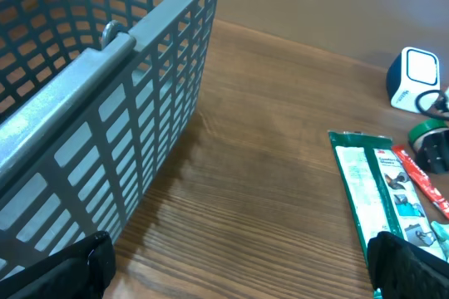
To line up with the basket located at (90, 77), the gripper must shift left.
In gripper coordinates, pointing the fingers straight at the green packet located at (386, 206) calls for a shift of 225 millimetres right and 197 millimetres down.
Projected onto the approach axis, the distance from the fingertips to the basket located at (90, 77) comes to 63 millimetres.
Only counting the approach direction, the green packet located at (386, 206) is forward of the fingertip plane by 276 millimetres.
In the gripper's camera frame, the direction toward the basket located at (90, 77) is up.
